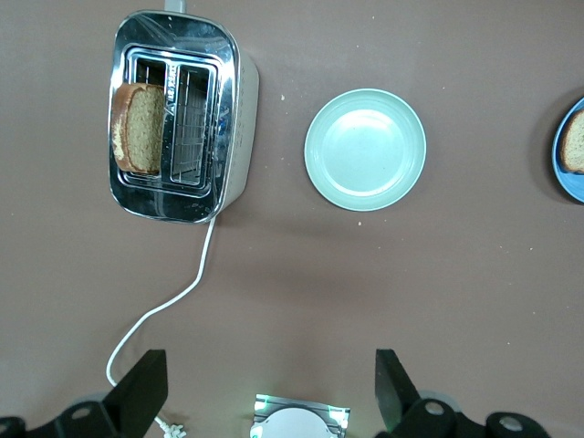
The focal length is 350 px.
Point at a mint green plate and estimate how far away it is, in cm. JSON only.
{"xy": [366, 139], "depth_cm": 59.2}
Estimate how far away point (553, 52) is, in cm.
55.6
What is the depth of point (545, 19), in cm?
54.5
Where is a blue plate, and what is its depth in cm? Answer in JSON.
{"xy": [564, 177], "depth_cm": 58.8}
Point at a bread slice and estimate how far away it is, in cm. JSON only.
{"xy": [139, 102], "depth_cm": 40.0}
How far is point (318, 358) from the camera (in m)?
0.704
